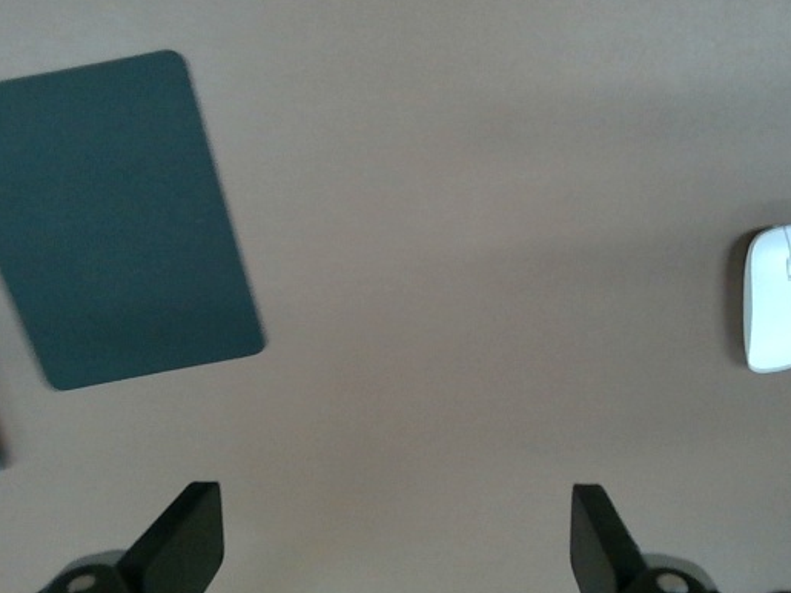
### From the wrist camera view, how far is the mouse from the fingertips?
approximately 36.6 cm

